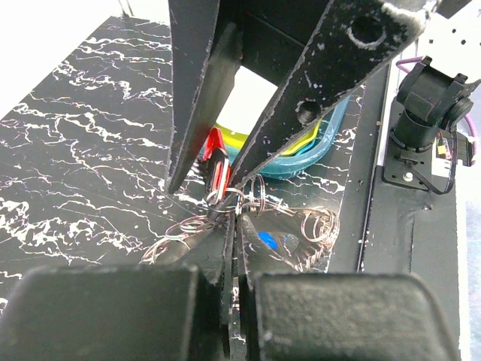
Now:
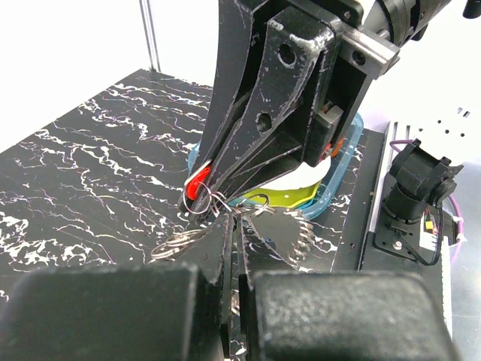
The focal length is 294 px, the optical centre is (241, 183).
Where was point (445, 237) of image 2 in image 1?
[459, 160]
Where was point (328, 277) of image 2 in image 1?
on the gripper
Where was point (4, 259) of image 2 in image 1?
[14, 244]
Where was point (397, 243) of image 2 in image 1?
[408, 174]
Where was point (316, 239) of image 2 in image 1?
[322, 181]
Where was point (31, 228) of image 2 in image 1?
[32, 209]
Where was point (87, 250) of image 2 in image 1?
[91, 224]
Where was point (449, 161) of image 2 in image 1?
[465, 77]
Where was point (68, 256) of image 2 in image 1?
[74, 232]
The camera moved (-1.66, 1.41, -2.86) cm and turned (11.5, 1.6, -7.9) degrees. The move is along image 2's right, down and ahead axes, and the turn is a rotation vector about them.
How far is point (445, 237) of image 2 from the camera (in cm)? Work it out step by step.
Same point in image 1: (459, 160)
Lens distortion: small
With the camera's turn undone = (459, 160) rotated by (-11.5, -1.6, 7.9) degrees = (447, 249)
Shift in y = 249 - 237 = 12 px
Pixels from centre = 249 - 183 = 66 px
Depth = (focal length * move down - pixels from centre * move ahead) / shift = (294 * 1.41 - 66 * (-2.86)) / 12 = (414.54 - (-188.76)) / 12 = 603.3 / 12 = 50.3 cm
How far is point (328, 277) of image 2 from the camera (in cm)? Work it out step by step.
Same point in image 1: it moves with the camera, so can't triangulate
Estimated depth ~ 3.4 cm
